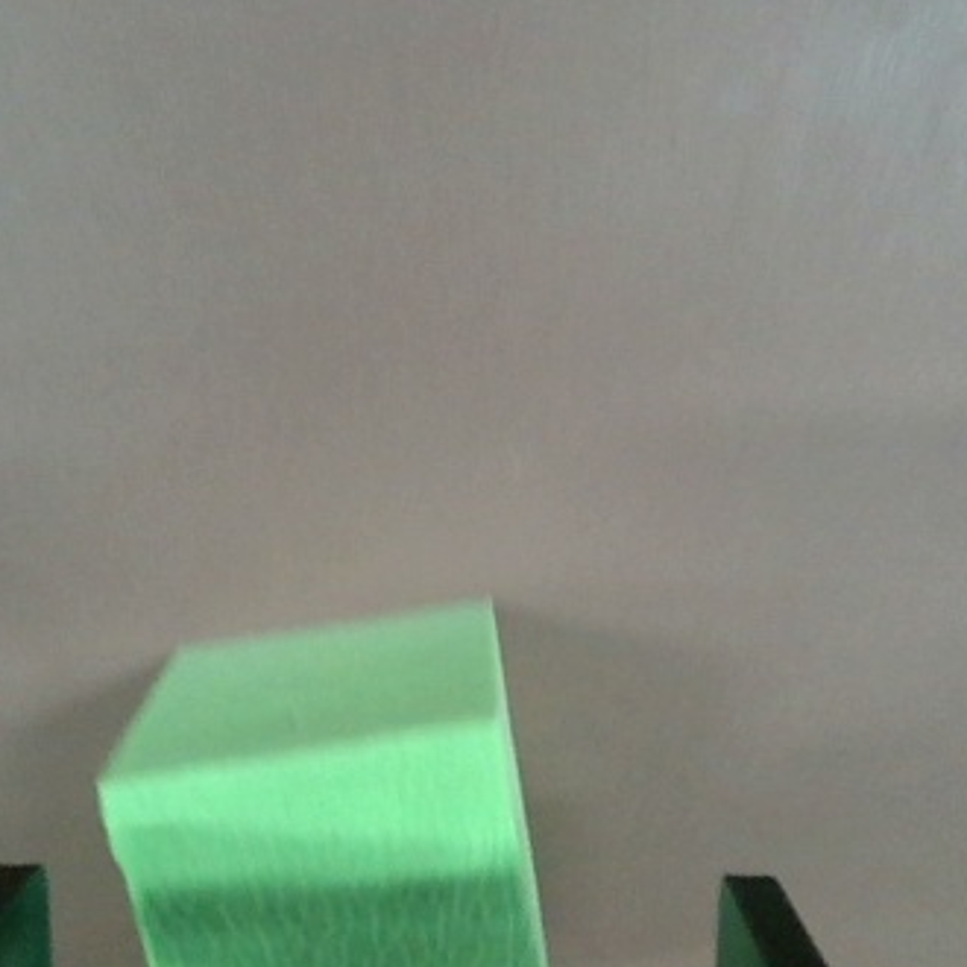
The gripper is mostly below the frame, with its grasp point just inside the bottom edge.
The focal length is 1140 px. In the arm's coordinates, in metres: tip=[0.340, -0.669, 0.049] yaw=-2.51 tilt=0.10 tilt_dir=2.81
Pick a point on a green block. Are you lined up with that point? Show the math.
Green block: pixel (315, 819)
Where the gripper would land: (386, 931)
Error right in the image ≈ -0.009 m
Error up in the image ≈ 0.019 m
Image right, in the arm's axes = (cos(yaw), sin(yaw)) = (cos(-2.51), sin(-2.51)) = (-0.807, -0.590)
Image up, in the arm's axes = (-sin(yaw), cos(yaw)) = (0.590, -0.807)
Move = error right × image right + error up × image up = -0.009 × (-0.807, -0.590) + 0.019 × (0.590, -0.807) = (0.018, -0.010) m
New position = tip + move = (0.340, -0.669) + (0.018, -0.010) = (0.358, -0.679) m
Distance to move = √(0.018² + (-0.010)²) = 0.021 m
Lined up (within 0.02 m)? 0.021 ≥ 0.02, so no
